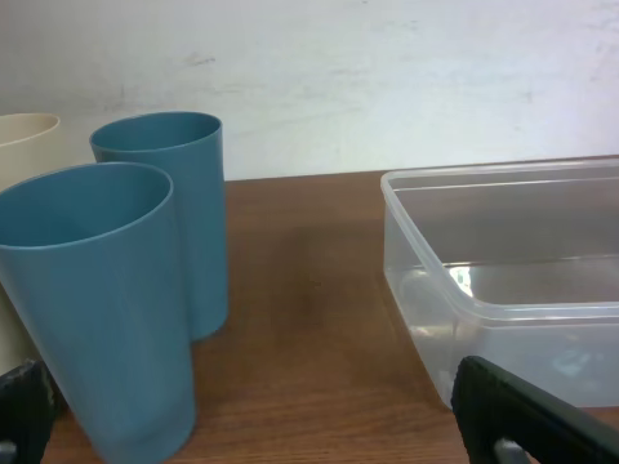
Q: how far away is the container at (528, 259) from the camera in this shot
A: Its depth is about 405 mm.
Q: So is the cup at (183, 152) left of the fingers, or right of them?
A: The cup at (183, 152)? left.
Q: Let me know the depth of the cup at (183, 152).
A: Close to 269 mm.
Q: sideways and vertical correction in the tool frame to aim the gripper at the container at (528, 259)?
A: Move 264 mm right and 130 mm down.
